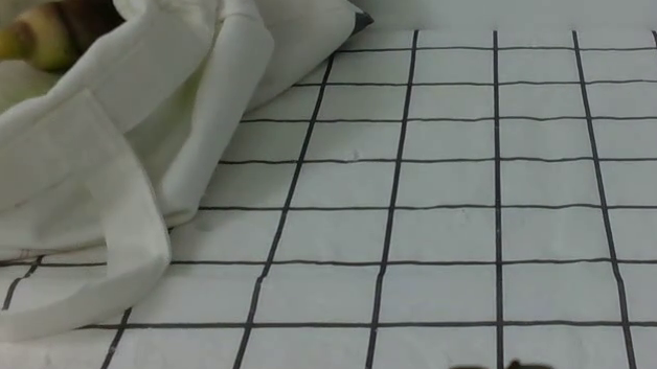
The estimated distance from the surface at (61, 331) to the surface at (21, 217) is 53 millimeters.
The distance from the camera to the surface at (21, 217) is 386 millimeters.
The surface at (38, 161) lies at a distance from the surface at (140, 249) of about 50 millimeters.
